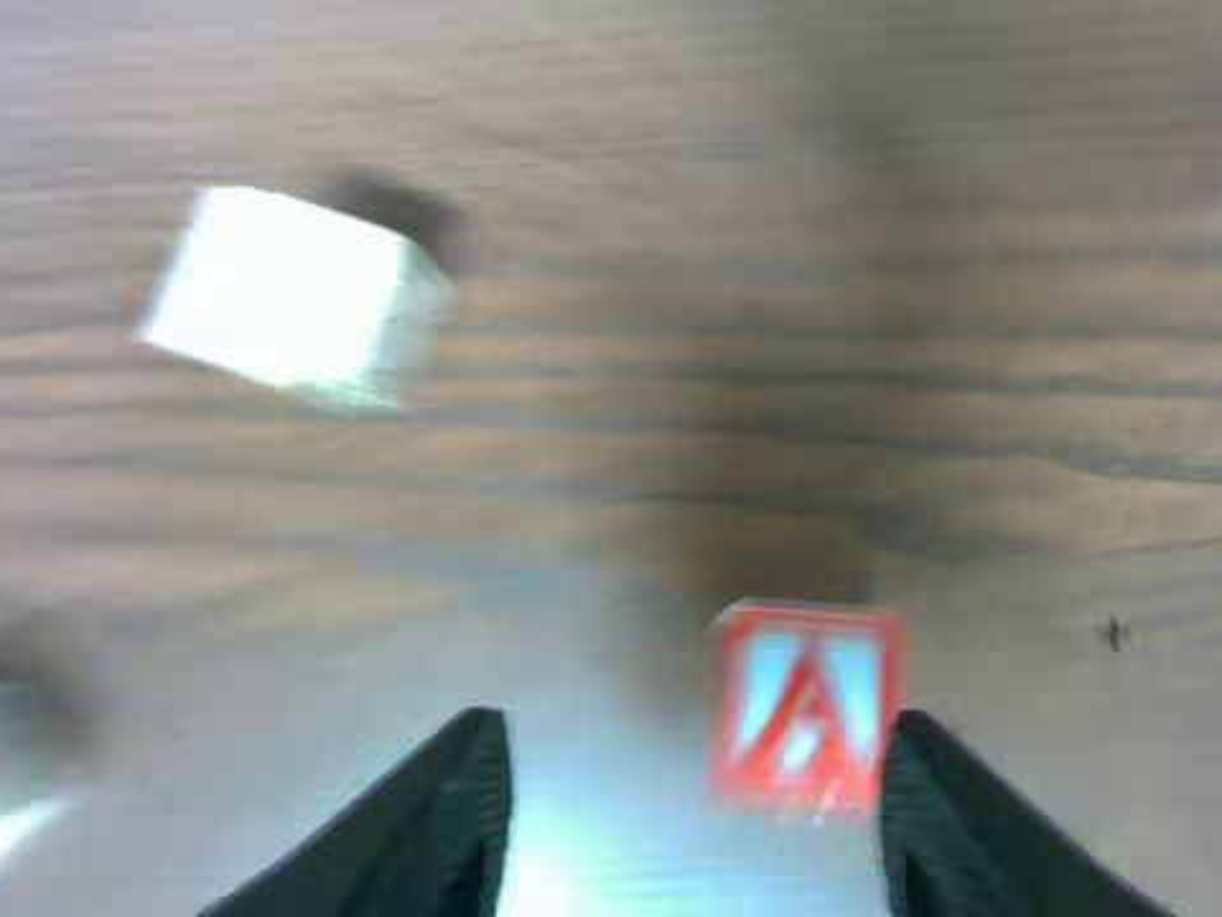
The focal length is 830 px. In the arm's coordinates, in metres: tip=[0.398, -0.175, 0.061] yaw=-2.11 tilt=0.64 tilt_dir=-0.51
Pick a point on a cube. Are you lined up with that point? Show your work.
Cube: at (805, 706)
Going straight down, the gripper lands at: (690, 691)
Error right in the image ≈ 0.020 m
Error up in the image ≈ 0.000 m
Image right, in the arm's axes = (cos(yaw), sin(yaw)) = (cos(-2.11), sin(-2.11)) = (-0.513, -0.858)
Image up, in the arm's axes = (-sin(yaw), cos(yaw)) = (0.858, -0.513)
Move = error right × image right + error up × image up = 0.020 × (-0.513, -0.858) + 0.000 × (0.858, -0.513) = (-0.010, -0.017) m
New position = tip + move = (0.398, -0.175) + (-0.010, -0.017) = (0.388, -0.192) m
Distance to move = √((-0.010)² + (-0.017)²) = 0.01972 m
Lined up (within 0.02 m)? 0.01972 < 0.02, so yes
